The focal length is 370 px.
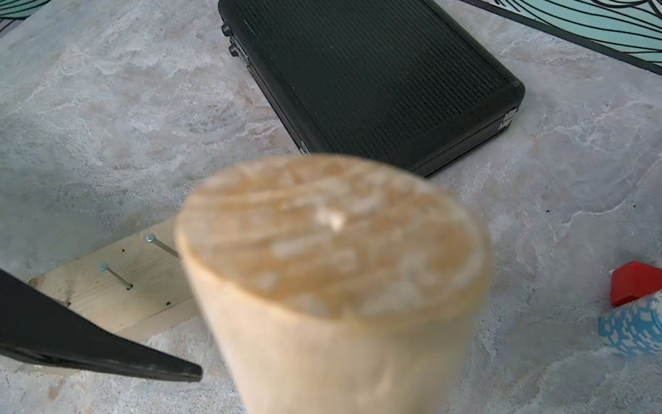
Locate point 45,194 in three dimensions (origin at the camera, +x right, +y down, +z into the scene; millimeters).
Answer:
(-308, -11, 404)

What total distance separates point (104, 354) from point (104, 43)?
0.510 meters

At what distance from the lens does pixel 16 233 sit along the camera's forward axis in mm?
385

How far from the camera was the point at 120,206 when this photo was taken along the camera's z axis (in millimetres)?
395

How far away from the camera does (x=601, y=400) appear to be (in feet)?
0.992

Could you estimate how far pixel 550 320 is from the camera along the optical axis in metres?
0.332

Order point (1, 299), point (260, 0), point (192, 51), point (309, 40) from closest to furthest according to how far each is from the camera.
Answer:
1. point (1, 299)
2. point (309, 40)
3. point (260, 0)
4. point (192, 51)

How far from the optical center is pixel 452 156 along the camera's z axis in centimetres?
39.6

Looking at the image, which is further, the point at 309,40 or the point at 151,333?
the point at 309,40

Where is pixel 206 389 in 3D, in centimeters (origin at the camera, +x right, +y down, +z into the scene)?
(-10.5, 14.5, 31.2)

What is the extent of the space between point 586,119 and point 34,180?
2.043 feet

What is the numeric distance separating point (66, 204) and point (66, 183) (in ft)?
0.086

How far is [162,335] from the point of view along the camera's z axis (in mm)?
333

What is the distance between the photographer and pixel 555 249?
0.362 m

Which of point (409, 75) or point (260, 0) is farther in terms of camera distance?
point (260, 0)

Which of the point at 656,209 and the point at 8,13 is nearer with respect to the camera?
the point at 656,209

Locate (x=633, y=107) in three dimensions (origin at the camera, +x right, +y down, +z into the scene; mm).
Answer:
(352, -107, 439)

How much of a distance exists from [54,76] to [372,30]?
0.408 m

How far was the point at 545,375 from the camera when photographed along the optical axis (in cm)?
31.2

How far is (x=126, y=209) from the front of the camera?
0.393 m

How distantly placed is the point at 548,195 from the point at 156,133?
1.431 feet

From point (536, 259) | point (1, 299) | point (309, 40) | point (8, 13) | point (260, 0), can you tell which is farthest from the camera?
point (8, 13)

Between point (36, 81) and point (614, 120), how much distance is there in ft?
2.307
